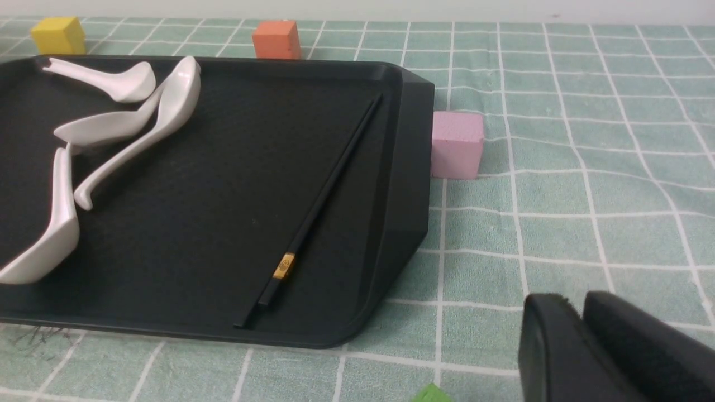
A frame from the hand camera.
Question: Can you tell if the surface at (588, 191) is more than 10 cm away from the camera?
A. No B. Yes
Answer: B.

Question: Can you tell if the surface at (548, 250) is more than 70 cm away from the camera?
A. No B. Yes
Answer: A.

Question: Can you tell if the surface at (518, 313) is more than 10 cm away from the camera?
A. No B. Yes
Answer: B.

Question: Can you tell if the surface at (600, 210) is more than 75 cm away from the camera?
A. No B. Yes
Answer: A.

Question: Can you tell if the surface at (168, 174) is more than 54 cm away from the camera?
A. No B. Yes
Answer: A.

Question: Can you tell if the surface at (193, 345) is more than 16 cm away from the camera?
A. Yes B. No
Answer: A.

